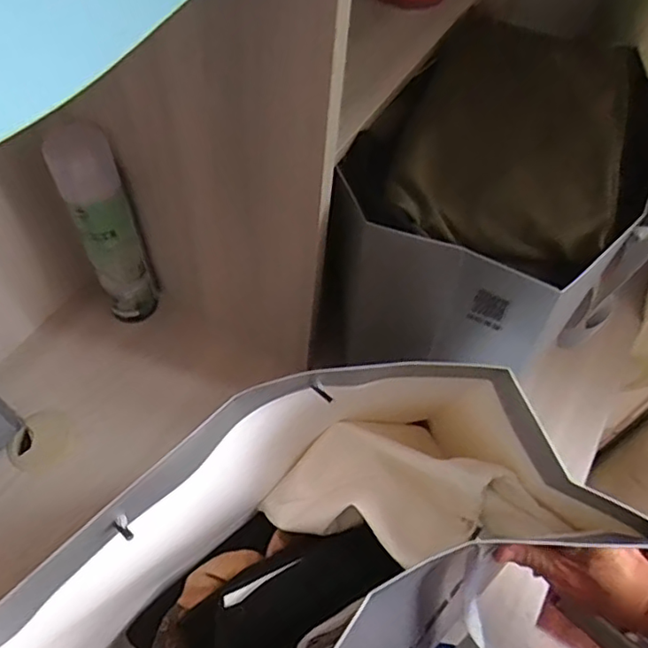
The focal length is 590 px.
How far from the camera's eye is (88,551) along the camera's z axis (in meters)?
0.302

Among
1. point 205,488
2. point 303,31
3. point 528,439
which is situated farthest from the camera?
point 205,488

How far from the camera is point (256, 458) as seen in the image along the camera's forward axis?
18.57 inches

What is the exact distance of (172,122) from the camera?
42.2 centimetres

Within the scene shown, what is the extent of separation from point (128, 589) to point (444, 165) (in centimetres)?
39.2

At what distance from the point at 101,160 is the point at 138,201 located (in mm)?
61

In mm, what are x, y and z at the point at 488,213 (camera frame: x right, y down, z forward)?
(117, -78, 417)

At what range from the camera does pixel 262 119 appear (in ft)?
1.229

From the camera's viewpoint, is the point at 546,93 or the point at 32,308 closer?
the point at 546,93

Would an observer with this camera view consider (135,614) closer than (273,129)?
No

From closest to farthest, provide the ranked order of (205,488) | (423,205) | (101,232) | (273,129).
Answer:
1. (273,129)
2. (423,205)
3. (205,488)
4. (101,232)

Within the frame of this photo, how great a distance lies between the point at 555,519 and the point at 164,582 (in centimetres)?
29.3

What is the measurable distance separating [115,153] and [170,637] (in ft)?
1.247

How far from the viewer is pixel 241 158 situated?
1.357ft

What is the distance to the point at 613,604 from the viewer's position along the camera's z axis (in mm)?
415

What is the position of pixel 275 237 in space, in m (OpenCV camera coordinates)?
(-0.038, -0.068, 0.460)

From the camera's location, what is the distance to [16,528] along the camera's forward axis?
1.720 feet

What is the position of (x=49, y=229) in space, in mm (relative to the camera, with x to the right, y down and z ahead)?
(-264, -91, 563)

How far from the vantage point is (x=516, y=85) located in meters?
0.459

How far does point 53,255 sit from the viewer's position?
0.590 m

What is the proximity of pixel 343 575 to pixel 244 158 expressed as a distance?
0.310m

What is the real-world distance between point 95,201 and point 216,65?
0.199 metres
